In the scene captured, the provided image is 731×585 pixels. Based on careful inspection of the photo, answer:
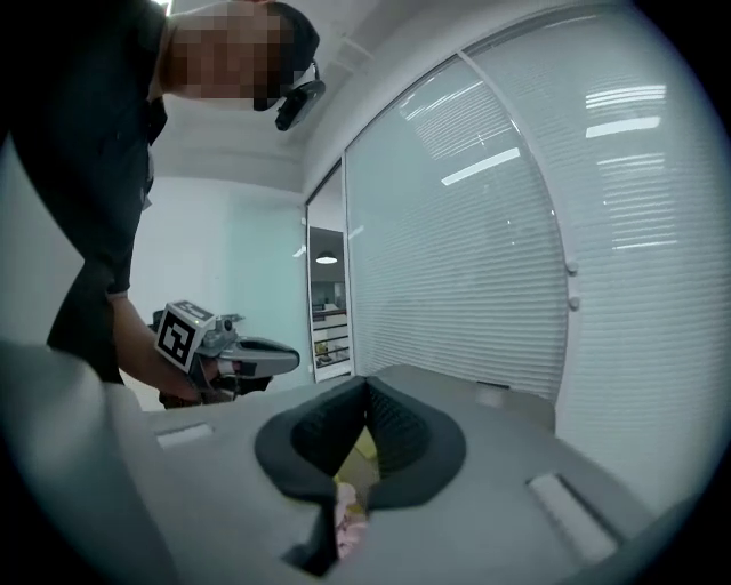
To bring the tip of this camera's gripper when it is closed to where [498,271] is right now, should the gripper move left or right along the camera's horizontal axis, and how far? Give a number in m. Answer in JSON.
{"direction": "right", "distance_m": 0.478}

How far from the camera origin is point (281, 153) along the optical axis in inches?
77.88

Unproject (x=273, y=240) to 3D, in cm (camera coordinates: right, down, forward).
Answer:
(-109.3, -58.8, 183.1)

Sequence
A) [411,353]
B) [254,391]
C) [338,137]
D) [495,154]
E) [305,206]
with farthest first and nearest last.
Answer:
[305,206]
[338,137]
[411,353]
[495,154]
[254,391]

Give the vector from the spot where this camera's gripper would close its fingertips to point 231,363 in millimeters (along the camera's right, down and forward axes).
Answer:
(-174, 44, 78)

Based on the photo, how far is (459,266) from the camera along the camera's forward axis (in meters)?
0.645

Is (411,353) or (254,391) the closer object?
(254,391)

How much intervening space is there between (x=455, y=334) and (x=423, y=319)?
16.6 centimetres

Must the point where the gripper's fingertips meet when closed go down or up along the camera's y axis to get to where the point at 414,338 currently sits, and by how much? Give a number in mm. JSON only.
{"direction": "down", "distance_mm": 186}

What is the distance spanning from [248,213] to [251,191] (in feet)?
1.035

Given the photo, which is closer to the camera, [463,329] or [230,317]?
[463,329]

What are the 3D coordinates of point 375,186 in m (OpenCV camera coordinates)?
(0.052, -0.671, 1.014)

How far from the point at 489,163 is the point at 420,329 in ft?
2.557

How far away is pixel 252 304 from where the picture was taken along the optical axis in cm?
165.2

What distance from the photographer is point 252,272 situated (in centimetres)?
167.5

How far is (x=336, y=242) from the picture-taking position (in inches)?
105.08

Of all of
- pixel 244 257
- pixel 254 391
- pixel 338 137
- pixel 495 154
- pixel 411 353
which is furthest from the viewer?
pixel 244 257

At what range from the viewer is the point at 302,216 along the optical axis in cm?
206.1

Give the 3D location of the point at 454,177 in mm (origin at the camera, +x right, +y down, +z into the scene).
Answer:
(380, -495, 628)

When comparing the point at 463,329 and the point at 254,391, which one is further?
the point at 463,329

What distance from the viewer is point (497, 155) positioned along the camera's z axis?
473 mm

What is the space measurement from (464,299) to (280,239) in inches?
78.64

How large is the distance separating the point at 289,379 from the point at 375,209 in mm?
2009

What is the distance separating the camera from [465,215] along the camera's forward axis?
613 mm

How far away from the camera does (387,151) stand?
91.7cm

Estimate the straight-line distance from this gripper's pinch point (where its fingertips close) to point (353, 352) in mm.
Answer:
1173

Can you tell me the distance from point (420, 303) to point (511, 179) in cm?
63.7
